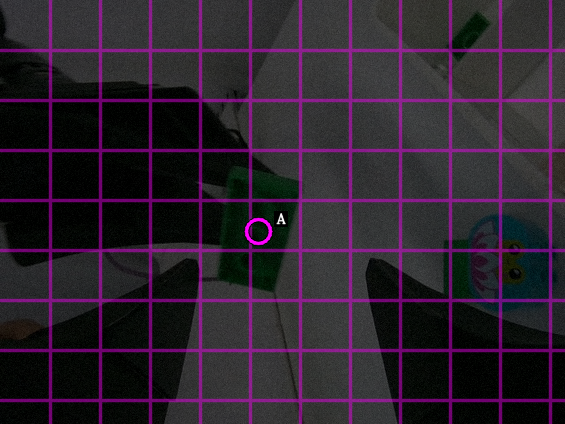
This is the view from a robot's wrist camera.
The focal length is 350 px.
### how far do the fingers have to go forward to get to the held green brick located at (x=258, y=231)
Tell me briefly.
Looks like 2.1 centimetres.

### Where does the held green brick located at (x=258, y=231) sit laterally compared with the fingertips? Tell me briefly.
Around 1.1 centimetres left.

